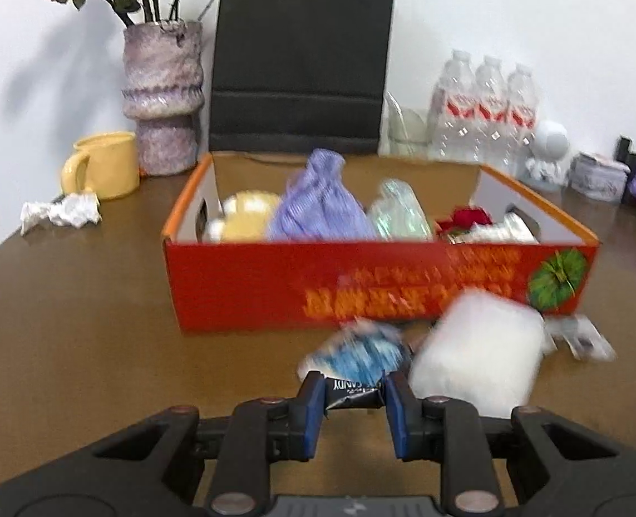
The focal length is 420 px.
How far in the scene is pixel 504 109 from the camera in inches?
25.47

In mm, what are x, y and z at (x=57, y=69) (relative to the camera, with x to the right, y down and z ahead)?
(-500, -359, 615)

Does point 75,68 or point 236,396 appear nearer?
point 236,396

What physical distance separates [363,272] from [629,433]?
20.8cm

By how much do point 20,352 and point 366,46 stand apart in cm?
55.4

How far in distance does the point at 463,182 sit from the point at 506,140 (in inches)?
10.90

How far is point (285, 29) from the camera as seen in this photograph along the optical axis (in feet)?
1.744

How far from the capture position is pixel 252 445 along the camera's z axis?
78mm

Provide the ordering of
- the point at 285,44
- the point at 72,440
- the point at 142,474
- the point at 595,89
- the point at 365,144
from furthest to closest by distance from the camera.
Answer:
the point at 595,89 → the point at 365,144 → the point at 285,44 → the point at 72,440 → the point at 142,474

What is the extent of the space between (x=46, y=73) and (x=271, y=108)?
47.9cm

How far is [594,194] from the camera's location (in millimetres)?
694

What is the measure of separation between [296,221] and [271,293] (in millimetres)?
74

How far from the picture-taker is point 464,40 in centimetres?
63.9

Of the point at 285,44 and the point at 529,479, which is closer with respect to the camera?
the point at 529,479

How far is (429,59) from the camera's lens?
2.155ft

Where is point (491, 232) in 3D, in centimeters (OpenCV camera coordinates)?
(15.4, -2.4, 34.8)

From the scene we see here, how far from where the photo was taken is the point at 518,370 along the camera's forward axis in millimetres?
201

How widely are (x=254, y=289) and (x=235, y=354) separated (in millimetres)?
44

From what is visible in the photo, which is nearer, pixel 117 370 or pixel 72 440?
pixel 72 440

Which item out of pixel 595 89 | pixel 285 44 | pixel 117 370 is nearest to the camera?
pixel 117 370

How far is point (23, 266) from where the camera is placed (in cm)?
35.0

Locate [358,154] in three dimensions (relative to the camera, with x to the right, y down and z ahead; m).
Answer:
(0.059, -0.157, 0.610)

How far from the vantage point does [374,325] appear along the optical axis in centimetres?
26.8
